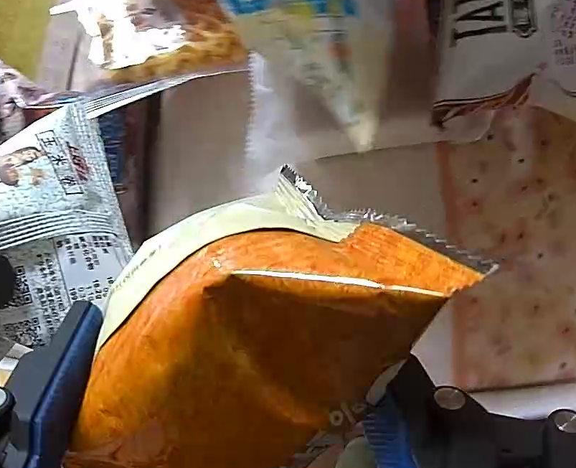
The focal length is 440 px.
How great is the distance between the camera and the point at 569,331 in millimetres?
131

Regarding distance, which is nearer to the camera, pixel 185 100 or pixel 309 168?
pixel 309 168

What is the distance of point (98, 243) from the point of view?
0.143 metres

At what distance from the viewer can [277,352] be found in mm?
74

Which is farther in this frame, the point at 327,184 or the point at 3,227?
the point at 327,184

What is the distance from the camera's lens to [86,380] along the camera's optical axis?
85 mm

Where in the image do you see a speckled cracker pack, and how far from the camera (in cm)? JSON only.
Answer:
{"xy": [567, 255], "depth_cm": 13.8}

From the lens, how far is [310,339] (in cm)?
7.4

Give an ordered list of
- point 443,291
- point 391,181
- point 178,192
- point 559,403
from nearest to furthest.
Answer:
point 443,291, point 559,403, point 391,181, point 178,192

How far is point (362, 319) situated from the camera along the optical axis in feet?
0.240

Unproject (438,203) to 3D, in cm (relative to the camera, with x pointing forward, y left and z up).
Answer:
(16.6, -6.0, 1.1)

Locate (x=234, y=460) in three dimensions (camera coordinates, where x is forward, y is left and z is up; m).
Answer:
(0.079, 0.009, -0.045)

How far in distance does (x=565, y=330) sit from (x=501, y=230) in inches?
1.79

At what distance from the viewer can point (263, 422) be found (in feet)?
0.252

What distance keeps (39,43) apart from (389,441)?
1.029 ft

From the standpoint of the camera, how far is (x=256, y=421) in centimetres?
7.6

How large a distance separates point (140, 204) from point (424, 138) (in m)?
0.154
